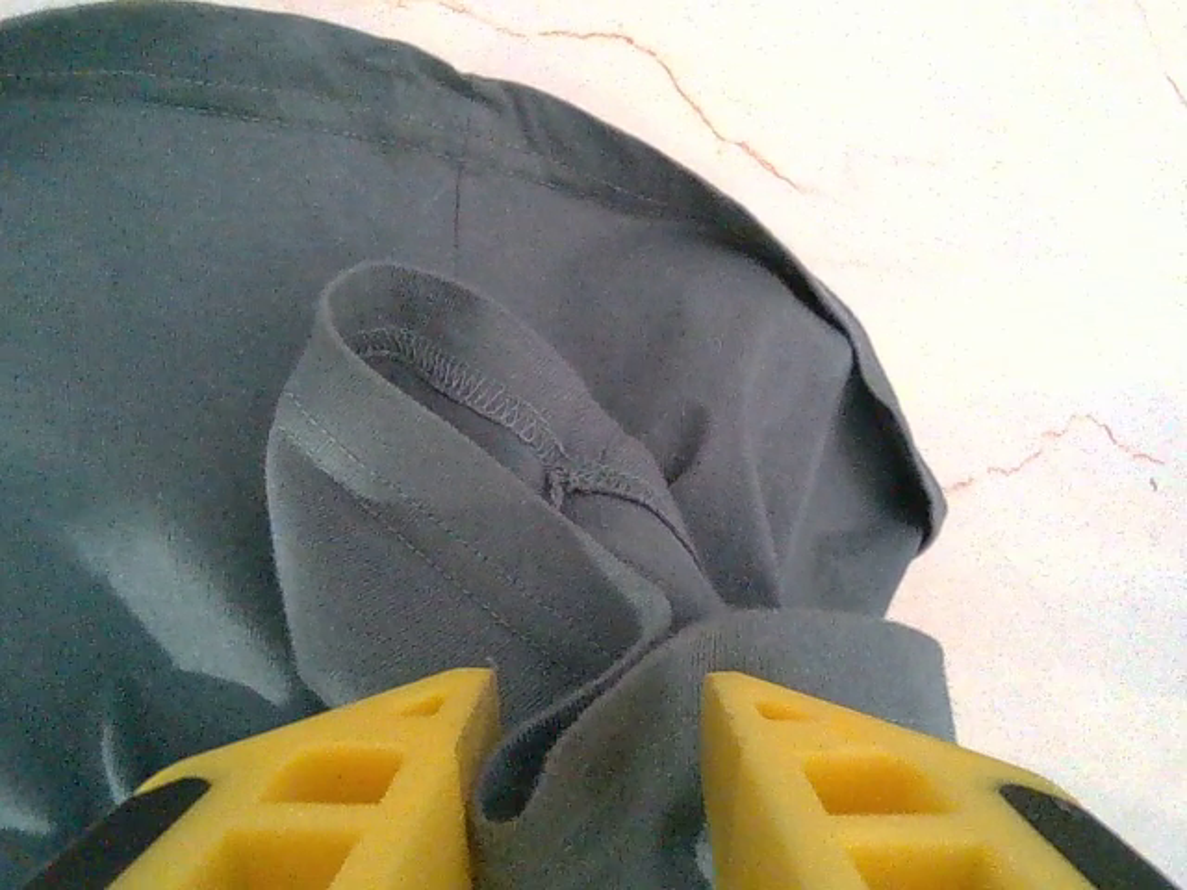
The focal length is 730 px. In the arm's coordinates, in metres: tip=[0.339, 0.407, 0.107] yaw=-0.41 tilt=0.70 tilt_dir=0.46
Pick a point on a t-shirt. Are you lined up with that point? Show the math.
T-shirt: pixel (204, 353)
Where the gripper would land if it went straight down: (600, 705)
Error right in the picture ≈ -0.046 m
Error up in the picture ≈ 0.054 m
Picture right, in the arm's axes = (cos(yaw), sin(yaw)) = (cos(-0.41), sin(-0.41)) = (0.917, -0.399)
Picture up, in the arm's axes = (-sin(yaw), cos(yaw)) = (0.399, 0.917)
Move = error right * picture right + error up * picture up = -0.046 * (0.917, -0.399) + 0.054 * (0.399, 0.917) = (-0.021, 0.068) m
Target = tip + move = (0.339, 0.407) + (-0.021, 0.068) = (0.318, 0.475) m
Distance to move = sqrt((-0.021)^2 + 0.068^2) = 0.071 m
Lined up (within 0.02 m)? 0.071 >= 0.02, so no
